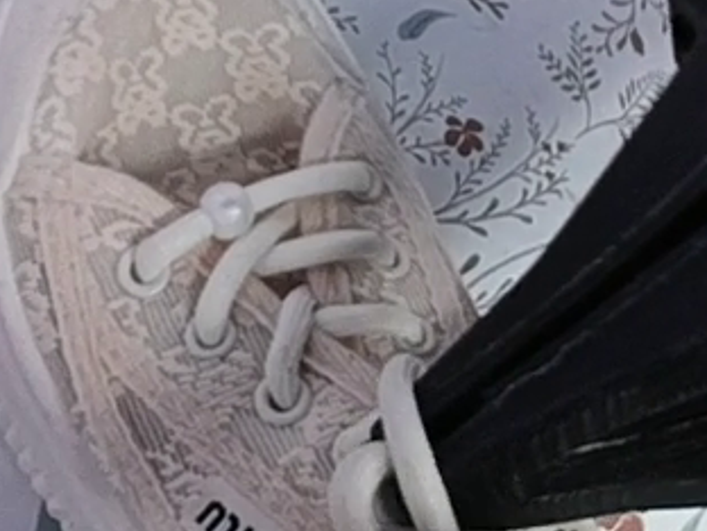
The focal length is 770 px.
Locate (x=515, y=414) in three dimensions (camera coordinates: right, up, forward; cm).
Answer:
(1.9, -1.8, 9.2)

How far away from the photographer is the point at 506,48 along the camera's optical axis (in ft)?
0.801

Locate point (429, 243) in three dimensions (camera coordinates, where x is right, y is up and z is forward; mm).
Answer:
(15, 4, 148)

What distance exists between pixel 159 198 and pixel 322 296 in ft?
0.107

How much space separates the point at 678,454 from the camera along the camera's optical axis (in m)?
0.106

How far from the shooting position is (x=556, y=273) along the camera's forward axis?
97 mm

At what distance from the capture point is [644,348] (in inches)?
3.31

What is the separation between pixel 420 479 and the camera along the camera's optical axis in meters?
0.093

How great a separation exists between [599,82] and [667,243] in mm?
184

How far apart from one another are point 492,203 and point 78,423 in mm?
142

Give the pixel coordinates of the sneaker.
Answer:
(157,169)

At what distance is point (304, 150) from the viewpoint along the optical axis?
14.3cm

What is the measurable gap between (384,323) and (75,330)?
0.051 metres

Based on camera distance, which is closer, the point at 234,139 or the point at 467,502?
the point at 467,502

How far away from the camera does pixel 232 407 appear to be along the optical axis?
0.120m

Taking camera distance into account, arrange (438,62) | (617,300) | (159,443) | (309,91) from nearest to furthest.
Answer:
(617,300)
(159,443)
(309,91)
(438,62)

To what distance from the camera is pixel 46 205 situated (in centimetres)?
12.3

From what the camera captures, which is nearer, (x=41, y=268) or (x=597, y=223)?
(x=597, y=223)
